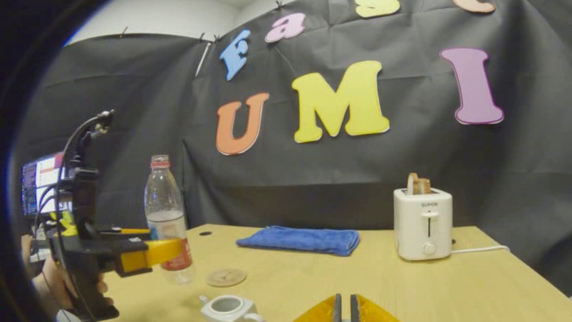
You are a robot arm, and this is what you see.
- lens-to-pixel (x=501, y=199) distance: 41.4 cm
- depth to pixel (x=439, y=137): 53.8 cm
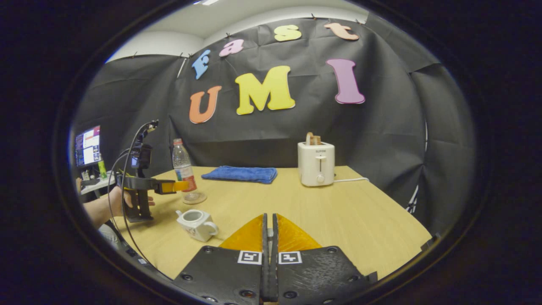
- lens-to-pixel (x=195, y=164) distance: 94.3 cm
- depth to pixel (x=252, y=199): 40.9 cm
